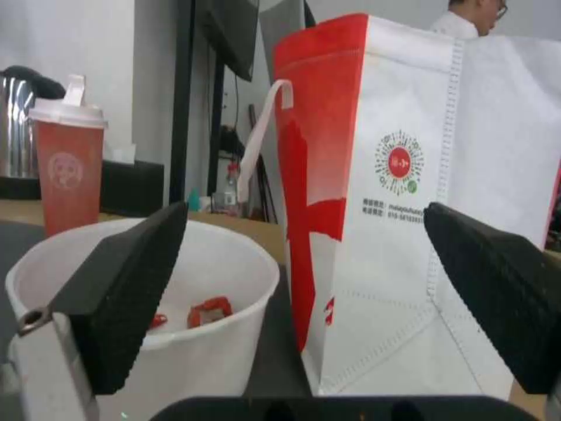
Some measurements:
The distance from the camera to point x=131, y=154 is 29 inches.
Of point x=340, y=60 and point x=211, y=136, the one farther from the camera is point x=211, y=136.
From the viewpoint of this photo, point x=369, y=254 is 9 inches away.
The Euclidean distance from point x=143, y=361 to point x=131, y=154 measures 26 inches.
